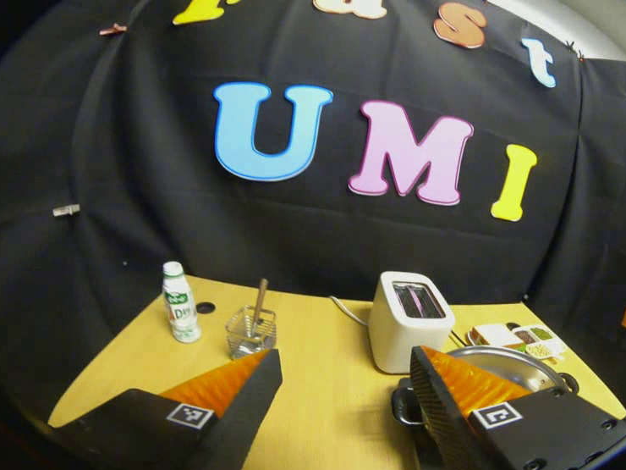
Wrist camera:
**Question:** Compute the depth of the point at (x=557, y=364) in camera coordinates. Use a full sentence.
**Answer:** In this image, the depth of the point at (x=557, y=364) is roughly 14.7 inches.

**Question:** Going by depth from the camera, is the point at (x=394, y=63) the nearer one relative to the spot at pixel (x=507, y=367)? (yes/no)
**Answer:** No

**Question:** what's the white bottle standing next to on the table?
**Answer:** a small wire basket

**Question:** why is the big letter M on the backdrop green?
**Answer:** The M isn't green, it's pink.

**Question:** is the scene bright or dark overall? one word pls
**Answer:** Bright

